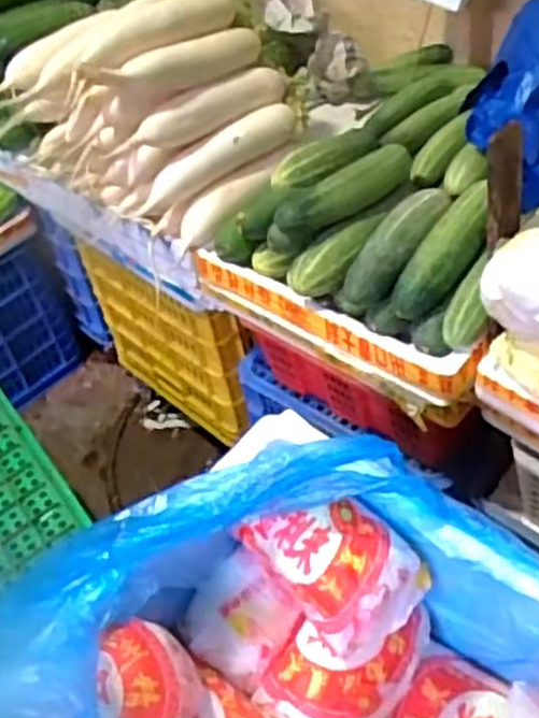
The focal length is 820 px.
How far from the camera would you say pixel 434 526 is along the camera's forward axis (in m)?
0.72

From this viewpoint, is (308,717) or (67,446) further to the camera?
(67,446)

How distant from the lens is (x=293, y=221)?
3.229 feet

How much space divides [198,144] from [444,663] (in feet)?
2.39

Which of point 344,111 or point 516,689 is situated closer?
point 516,689

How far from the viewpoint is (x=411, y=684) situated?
2.629ft

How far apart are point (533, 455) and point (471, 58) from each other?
744 mm

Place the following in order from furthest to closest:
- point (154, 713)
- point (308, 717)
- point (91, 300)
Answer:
1. point (91, 300)
2. point (308, 717)
3. point (154, 713)

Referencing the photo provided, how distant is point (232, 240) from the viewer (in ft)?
3.58

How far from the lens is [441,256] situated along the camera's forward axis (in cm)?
93.3

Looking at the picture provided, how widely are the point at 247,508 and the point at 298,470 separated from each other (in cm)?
5.5

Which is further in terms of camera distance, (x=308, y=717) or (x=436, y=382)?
(x=436, y=382)

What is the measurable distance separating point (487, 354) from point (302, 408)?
0.40 m

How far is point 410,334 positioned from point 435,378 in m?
0.07

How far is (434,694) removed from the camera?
809mm

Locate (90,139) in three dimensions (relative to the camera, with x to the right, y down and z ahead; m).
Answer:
(-0.253, -0.316, 1.157)

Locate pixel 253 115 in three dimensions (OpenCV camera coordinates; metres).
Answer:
(-0.023, -0.350, 1.143)

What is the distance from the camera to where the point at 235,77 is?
1146 mm

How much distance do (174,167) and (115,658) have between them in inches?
26.74

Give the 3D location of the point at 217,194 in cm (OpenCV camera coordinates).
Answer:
(-7.2, -23.5, 114.3)

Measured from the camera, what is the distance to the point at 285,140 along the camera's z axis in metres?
1.18

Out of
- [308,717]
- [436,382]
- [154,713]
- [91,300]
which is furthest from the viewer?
[91,300]

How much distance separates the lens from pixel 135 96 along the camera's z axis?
1.11 meters
